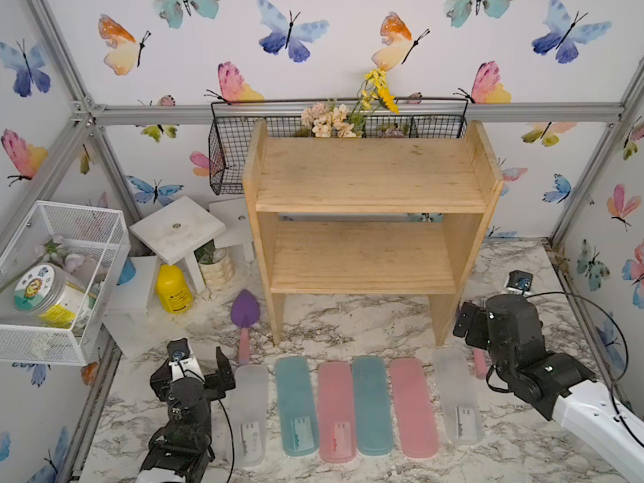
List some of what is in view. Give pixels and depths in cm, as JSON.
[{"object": "small white stool", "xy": [175, 232], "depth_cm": 94.2}, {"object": "small potted plant", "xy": [215, 264], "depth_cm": 106.7}, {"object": "purple toy trowel", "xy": [246, 311], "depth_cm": 108.8}, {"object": "artificial flower stem in basket", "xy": [68, 261], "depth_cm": 76.8}, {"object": "yellow bottle", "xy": [173, 290], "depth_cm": 99.4}, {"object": "black wire basket", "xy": [227, 141], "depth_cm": 98.6}]
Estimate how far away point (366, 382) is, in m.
0.957
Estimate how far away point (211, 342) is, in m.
1.029
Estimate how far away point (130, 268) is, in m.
0.936
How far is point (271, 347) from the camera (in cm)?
102.1
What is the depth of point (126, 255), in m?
0.833
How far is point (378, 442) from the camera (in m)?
0.868
